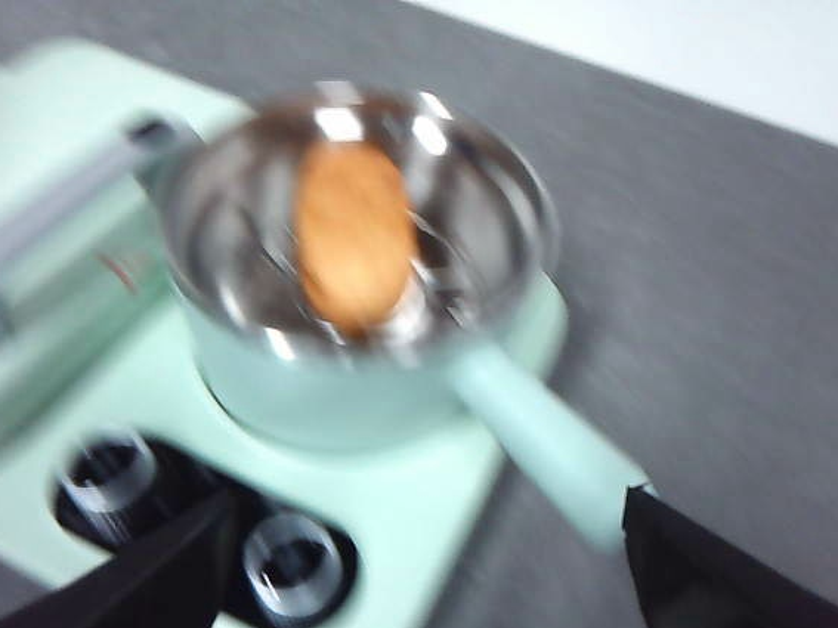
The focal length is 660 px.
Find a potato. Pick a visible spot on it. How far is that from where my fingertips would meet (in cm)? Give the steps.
Where the fingertips would meet: pixel (434, 512), depth ≈ 12.3 cm
Potato: pixel (356, 237), depth ≈ 26.4 cm
Forward = object depth - fingertip depth = 26.4 - 12.3 = 14.1 cm
Right of the fingertips ≈ -2.9 cm
Down from the fingertips ≈ -7.5 cm
Straight-line distance = √(forward² + right² + down²) = √(14.1² + (-2.9)² + (-7.5)²) = 16.2 cm
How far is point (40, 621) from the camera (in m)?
0.079
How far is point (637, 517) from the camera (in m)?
0.112
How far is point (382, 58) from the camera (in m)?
0.582
